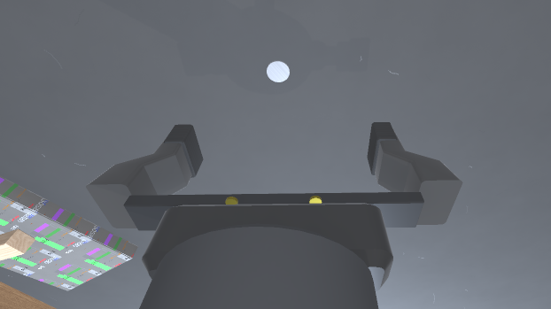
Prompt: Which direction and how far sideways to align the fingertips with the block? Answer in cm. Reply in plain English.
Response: Close to 34.5 centimeters left.

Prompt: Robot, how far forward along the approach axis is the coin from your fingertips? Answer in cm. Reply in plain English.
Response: Around 11.4 centimeters forward.

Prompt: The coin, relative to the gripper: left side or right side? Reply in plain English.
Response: I'd say left.

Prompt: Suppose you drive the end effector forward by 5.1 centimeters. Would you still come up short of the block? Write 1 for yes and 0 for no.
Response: 1

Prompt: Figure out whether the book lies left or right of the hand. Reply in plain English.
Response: Looks like left.

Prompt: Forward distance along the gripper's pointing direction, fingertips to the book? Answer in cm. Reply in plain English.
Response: 9.0 centimeters or so.

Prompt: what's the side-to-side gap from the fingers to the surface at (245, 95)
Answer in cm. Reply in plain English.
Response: Roughly 4.7 centimeters left for the surface at (245, 95).

